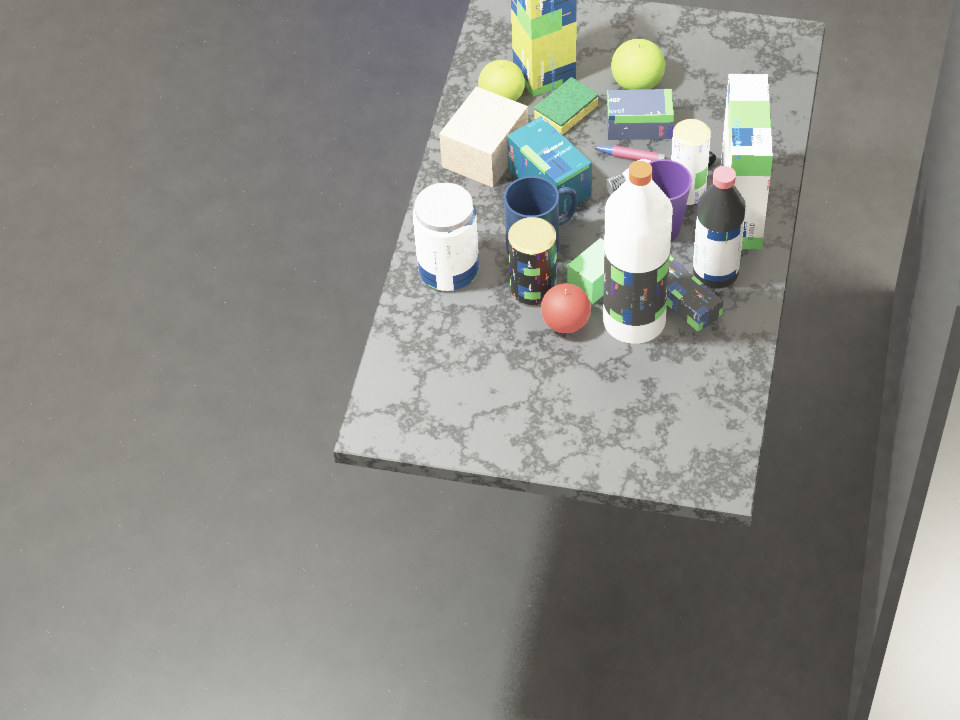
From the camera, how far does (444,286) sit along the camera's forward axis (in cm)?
282.5

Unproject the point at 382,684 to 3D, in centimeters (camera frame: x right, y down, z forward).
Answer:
(-15.6, 52.1, 319.4)

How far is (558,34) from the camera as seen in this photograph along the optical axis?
298.2 centimetres

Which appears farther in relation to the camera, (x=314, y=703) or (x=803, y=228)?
(x=803, y=228)

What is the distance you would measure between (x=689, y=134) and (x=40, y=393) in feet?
4.496

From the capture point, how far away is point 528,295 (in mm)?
2796

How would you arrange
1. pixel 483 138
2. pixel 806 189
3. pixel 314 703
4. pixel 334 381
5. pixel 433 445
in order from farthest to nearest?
1. pixel 806 189
2. pixel 334 381
3. pixel 314 703
4. pixel 483 138
5. pixel 433 445

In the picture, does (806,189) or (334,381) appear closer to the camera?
(334,381)

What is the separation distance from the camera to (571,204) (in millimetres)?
2859

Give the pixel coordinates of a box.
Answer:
(481, 136)

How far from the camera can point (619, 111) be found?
9.726ft

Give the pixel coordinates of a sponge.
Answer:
(567, 105)

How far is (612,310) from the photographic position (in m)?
2.735

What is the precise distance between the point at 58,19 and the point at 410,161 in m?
0.856

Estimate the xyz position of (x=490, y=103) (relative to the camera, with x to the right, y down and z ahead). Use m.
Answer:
(0.016, -0.381, 2.956)

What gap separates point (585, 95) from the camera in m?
3.024

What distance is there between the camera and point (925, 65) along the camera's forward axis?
13.039 ft

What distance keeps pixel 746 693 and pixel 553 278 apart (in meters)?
0.809

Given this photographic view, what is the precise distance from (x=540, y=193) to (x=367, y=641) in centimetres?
84.6
